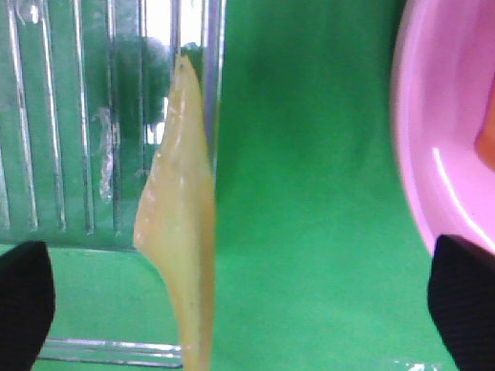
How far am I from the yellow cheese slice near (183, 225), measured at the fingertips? Roughly 4 cm.
